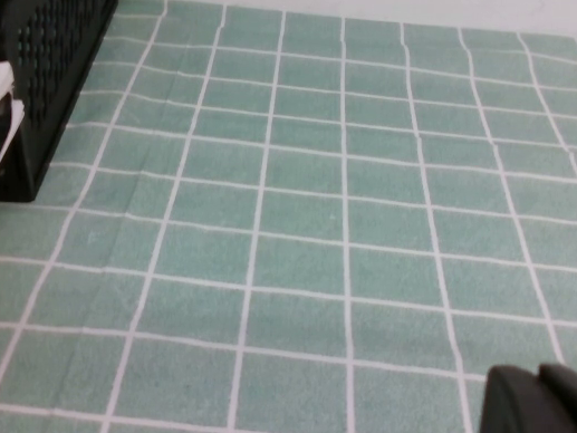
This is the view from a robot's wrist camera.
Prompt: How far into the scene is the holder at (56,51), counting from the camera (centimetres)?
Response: 35.9 centimetres.

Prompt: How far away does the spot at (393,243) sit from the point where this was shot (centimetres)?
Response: 35.0 centimetres.

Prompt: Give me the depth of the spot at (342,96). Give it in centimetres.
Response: 45.2 centimetres.

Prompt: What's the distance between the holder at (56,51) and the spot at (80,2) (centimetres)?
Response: 5.7 centimetres.

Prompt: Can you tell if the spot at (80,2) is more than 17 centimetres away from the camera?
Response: Yes.

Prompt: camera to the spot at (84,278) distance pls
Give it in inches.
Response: 12.0 inches.

